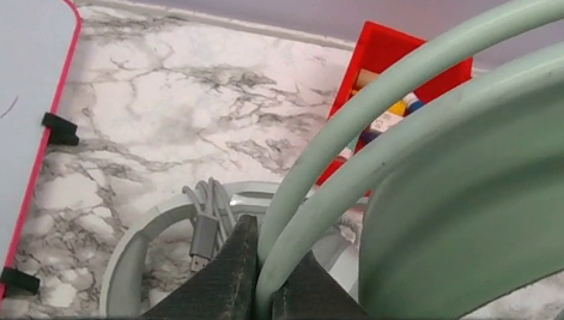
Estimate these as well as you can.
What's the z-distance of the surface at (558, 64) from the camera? 7.4 cm.
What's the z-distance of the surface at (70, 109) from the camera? 54.2 cm.
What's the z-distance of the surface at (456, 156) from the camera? 10.1 cm.
